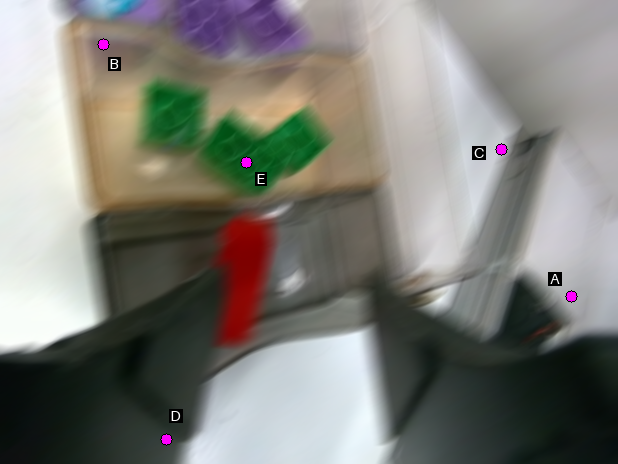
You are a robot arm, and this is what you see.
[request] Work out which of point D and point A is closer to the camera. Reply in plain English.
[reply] Point D, I think.
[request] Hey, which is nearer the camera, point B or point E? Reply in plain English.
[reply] That would be point B.
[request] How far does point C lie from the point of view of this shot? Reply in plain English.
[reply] 0.42 meters or so.
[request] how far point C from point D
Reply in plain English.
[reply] They're about 0.44 meters apart.
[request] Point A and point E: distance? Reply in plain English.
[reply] Around 0.43 meters, point to point.
